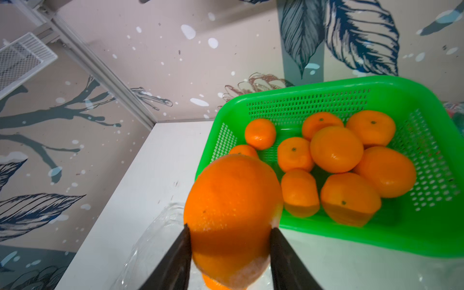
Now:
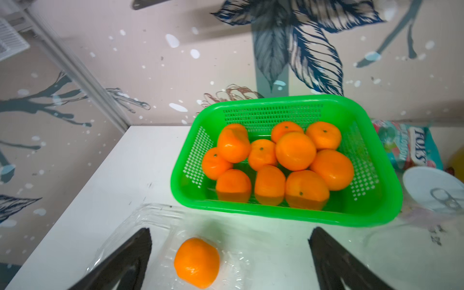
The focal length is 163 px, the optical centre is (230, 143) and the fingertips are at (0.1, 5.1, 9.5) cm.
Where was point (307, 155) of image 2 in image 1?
[351, 155]
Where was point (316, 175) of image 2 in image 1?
[363, 180]
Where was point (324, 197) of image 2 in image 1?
[375, 207]
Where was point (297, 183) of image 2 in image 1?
[339, 189]
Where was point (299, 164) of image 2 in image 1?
[340, 166]
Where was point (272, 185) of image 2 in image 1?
[306, 193]
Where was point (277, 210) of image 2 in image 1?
[315, 225]
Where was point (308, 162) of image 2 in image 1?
[353, 164]
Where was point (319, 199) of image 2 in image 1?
[368, 211]
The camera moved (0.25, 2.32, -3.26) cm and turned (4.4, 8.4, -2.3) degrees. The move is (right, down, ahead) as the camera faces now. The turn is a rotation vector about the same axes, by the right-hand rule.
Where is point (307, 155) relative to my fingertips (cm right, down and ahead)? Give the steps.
In image 1: (351, 155)
Lens distortion: small
Without the rotation = (351, 155) rotated by (-4.4, -8.4, 2.3) degrees = (317, 170)
Shift in y = 170 - 155 = 15 px
Pixels from centre = 170 - 143 = 27 px
Depth = (focal length * move down - pixels from centre * move ahead) / shift = (163 * 2.32 - 27 * (-3.26)) / 15 = (378.16 - (-88.02)) / 15 = 466.18 / 15 = 31.1 cm
Right of the camera = (x - centre x) * depth / focal length = (307 - 230) * 31.1 / 163 = 14.7 cm
Down from the camera = (y - centre y) * depth / focal length = (155 - 143) * 31.1 / 163 = 2.3 cm
Offset = (right, down, depth) - fingertips = (14.7, 2.3, 31.1) - (0.1, 5.1, 9.5) = (14.6, -2.8, 21.6) cm
Between the fingers? no
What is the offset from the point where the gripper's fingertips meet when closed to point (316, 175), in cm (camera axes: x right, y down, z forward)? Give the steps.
In image 1: (363, 180)
Lens distortion: small
Without the rotation = (363, 180) rotated by (-4.4, -8.4, 2.3) degrees = (328, 194)
Shift in y = 194 - 175 = 19 px
Pixels from centre = 194 - 143 = 51 px
Depth = (focal length * move down - pixels from centre * move ahead) / shift = (163 * 2.32 - 51 * (-3.26)) / 19 = (378.16 - (-166.26)) / 19 = 544.42 / 19 = 28.7 cm
Right of the camera ~ 15.1 cm
Down from the camera ~ 5.4 cm
Offset = (right, down, depth) - fingertips = (15.1, 5.4, 28.7) - (0.1, 5.1, 9.5) = (15.0, 0.3, 19.2) cm
Between the fingers? no
